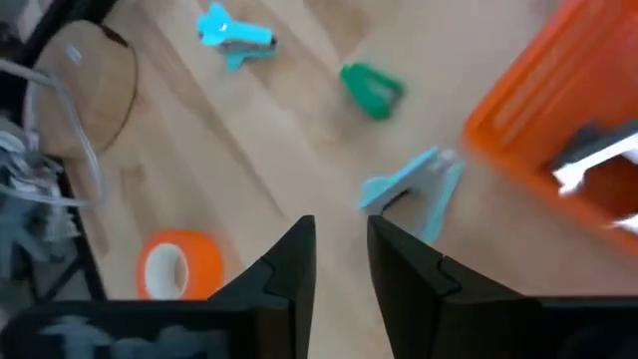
1. The orange roll near (175, 264) sits on which side of the fingers, left or right?
left
2. Report the orange roll near (175, 264)'s offset above or below the gripper's aim line in the gripper's frame. Use cm.
down: 8.9
3. does the gripper need to shift right to line up with the light blue staple remover near (419, 189)
Answer yes or no.
Yes.
4. In the direction the gripper is pointing, how far off is the light blue staple remover near (419, 189) (cm)?
6.9
